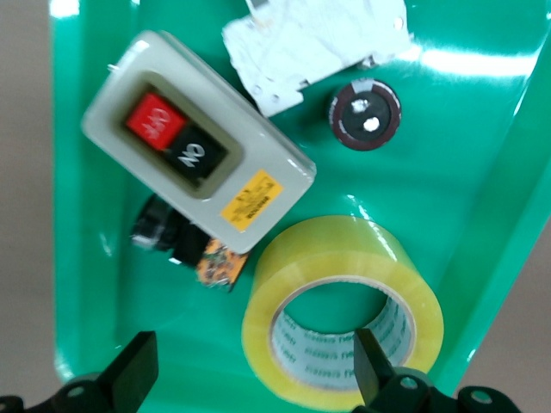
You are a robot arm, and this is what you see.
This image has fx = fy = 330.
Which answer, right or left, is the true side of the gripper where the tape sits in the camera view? Right.
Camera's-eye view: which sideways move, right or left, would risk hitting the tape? Right.
